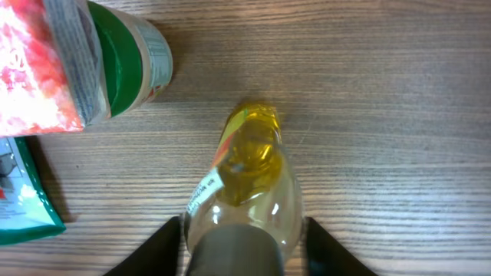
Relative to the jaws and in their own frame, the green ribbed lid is 6.0 cm left, 5.6 cm up and 5.5 cm forward.
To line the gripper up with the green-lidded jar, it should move 5.9 cm left and 5.5 cm up.
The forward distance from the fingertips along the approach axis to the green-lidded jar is 7.0 cm.
